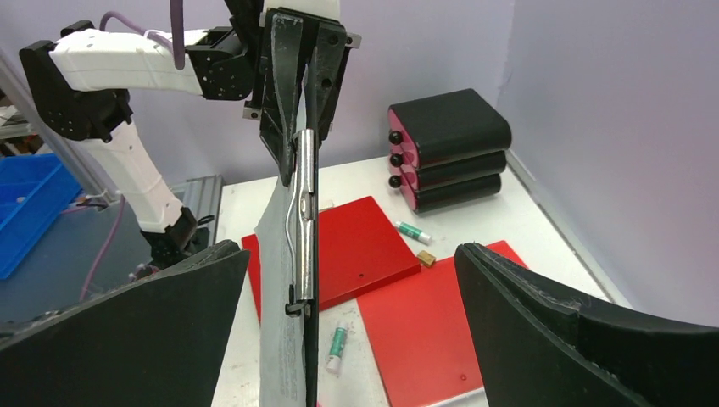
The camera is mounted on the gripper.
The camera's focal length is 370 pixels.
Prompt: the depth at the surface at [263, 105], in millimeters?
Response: 304

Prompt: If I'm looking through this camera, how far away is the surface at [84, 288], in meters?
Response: 0.728

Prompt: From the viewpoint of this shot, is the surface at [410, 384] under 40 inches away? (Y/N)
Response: Y

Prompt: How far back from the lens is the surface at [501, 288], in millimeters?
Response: 105

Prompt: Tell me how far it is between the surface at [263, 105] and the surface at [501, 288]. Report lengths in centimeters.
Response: 25.5

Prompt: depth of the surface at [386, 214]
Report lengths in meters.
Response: 0.818

